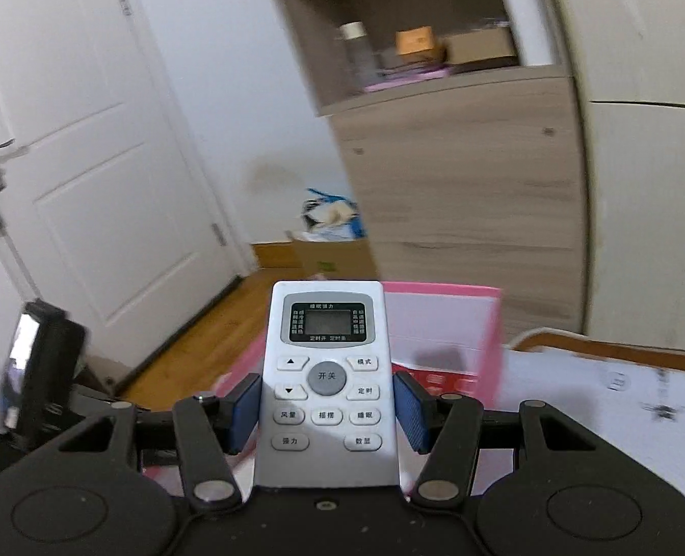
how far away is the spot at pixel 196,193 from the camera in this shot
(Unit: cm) Around 145.9 cm.
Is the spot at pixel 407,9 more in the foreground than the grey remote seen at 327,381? No
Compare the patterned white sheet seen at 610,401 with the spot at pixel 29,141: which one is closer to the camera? The patterned white sheet seen at 610,401 is in front.
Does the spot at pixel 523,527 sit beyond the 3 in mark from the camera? No
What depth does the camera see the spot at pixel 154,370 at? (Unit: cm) It's 123.5 cm away.
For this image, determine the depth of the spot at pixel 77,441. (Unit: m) Roughly 0.064 m.
